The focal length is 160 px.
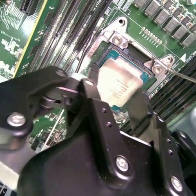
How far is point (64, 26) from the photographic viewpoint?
0.134 meters

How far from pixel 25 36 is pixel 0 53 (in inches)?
1.27

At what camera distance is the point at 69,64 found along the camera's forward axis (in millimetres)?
153

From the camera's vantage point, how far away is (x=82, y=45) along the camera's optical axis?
14.3cm

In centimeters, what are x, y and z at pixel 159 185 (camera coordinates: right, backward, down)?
(2.5, -6.5, 3.6)

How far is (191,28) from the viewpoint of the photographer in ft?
0.429

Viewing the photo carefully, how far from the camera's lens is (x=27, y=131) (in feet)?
0.204

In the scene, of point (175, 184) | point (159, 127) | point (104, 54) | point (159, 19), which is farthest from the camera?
point (104, 54)

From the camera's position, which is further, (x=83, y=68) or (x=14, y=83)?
(x=83, y=68)

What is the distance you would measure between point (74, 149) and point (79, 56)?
0.102 meters

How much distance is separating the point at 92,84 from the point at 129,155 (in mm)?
57

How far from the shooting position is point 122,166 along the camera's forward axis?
0.061m

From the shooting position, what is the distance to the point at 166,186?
0.062 meters

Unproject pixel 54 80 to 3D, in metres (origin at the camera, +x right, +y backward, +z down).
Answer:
(-0.026, -0.096, -0.010)

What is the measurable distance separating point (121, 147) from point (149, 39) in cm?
10.5

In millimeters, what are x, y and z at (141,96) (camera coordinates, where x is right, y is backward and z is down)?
(38, -143, -2)

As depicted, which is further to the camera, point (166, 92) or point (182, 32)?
point (166, 92)

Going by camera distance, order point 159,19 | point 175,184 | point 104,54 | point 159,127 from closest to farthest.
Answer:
point 175,184 < point 159,127 < point 159,19 < point 104,54

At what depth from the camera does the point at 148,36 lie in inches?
5.39

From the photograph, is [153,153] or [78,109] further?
[78,109]

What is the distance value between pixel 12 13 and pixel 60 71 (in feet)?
0.243

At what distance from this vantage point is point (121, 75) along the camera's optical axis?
0.491ft
